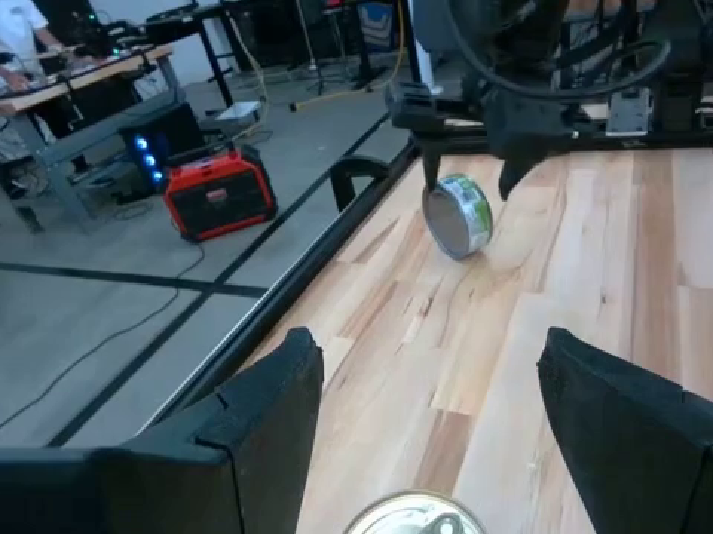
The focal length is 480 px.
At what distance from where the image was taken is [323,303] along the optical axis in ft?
1.681

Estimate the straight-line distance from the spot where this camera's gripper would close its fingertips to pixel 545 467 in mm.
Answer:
244

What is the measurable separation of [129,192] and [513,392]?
3.774 m

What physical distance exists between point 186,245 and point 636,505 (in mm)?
2870

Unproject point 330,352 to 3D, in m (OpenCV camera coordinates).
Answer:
(-0.023, 0.079, 0.445)

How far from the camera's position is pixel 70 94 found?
310.2cm

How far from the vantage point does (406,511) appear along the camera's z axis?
260mm

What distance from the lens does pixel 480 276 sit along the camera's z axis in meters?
0.483

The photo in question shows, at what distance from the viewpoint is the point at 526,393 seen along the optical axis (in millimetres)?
351

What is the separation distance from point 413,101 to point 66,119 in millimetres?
3535

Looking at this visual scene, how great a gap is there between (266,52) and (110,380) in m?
4.503

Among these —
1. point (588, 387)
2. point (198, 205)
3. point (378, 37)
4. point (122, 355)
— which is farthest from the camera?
point (378, 37)

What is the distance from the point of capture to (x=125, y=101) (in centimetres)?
355.2

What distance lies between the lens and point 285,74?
5.616m

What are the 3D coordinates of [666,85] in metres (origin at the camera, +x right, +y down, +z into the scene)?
(0.395, -0.232, 0.588)

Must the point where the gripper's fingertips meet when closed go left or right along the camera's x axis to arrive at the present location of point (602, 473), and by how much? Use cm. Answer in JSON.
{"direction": "right", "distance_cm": 2.4}

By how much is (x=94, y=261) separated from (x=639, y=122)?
2949 millimetres

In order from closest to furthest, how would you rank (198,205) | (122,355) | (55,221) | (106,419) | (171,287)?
1. (106,419)
2. (122,355)
3. (171,287)
4. (198,205)
5. (55,221)

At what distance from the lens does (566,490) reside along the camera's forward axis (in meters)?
0.285

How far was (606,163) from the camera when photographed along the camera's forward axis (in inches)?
24.23

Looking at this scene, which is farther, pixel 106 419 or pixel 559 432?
pixel 106 419

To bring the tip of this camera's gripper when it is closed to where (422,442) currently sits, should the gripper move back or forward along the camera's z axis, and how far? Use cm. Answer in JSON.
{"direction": "forward", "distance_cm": 23.1}

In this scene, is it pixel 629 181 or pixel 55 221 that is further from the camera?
pixel 55 221

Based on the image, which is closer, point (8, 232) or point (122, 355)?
point (122, 355)

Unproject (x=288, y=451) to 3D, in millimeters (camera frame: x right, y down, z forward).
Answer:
(-11, 31, 80)

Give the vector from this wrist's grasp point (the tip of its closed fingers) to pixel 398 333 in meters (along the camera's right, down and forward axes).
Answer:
(0.023, 0.041, 0.334)

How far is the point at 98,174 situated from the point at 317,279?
3.460 metres
